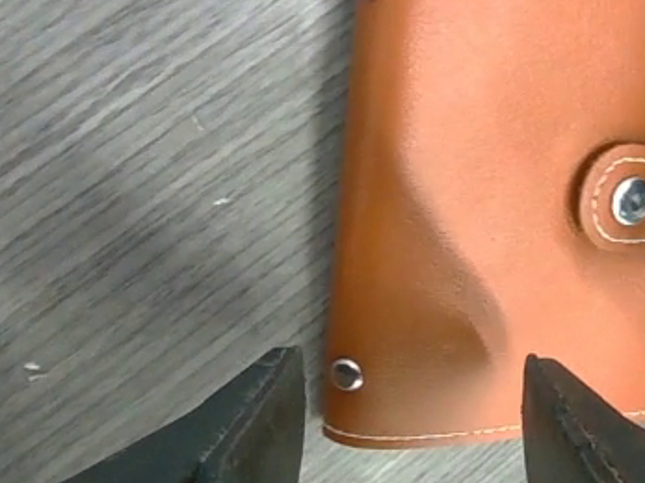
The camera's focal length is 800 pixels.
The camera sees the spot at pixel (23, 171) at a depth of 140 mm.
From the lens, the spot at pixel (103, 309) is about 150 mm away.
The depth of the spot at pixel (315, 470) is 172 mm.
